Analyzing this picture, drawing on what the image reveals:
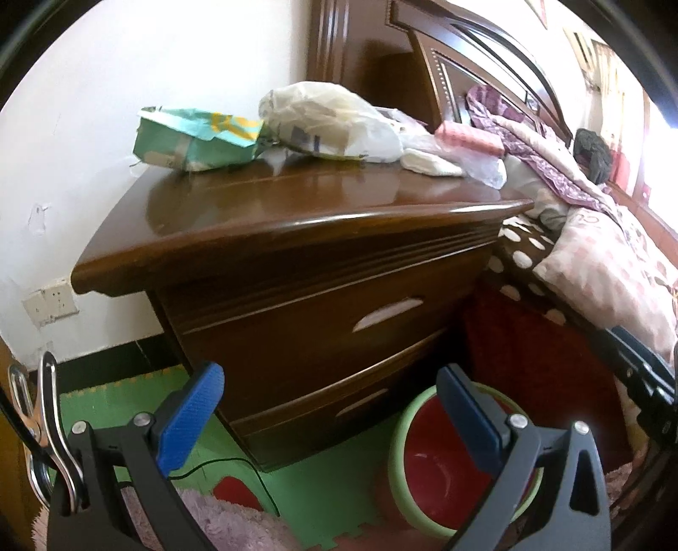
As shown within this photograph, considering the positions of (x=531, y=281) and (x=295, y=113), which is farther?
(x=531, y=281)

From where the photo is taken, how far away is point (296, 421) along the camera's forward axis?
0.311 meters

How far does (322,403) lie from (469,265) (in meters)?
0.257

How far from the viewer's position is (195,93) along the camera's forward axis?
0.307m

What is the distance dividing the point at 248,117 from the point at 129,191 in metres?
0.320

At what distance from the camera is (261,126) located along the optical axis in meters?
0.172

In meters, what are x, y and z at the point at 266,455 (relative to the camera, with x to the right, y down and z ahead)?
(-0.100, 0.269, 0.350)

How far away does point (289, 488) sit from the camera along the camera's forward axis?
408 mm

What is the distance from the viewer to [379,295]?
0.227 metres

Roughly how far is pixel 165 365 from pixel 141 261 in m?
0.654

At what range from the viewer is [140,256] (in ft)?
0.286

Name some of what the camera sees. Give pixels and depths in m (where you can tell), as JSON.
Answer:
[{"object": "thin black cable", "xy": [254, 469]}, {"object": "crumpled white plastic bag", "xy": [331, 123], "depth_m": 0.166}, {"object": "green floor mat", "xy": [110, 402]}, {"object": "dark wooden nightstand", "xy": [296, 221], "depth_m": 0.113}, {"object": "fluffy lilac rug", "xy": [237, 526]}, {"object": "white tissue wad", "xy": [428, 163], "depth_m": 0.213}]

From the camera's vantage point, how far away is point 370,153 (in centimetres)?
20.2

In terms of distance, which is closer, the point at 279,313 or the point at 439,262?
the point at 279,313

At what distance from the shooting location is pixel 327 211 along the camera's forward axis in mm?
121

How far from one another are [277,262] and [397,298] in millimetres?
139

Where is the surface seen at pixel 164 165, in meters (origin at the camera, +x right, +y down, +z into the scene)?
(-0.144, -0.109, 0.176)

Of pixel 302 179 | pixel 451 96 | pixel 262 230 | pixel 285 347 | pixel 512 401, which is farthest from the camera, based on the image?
pixel 451 96
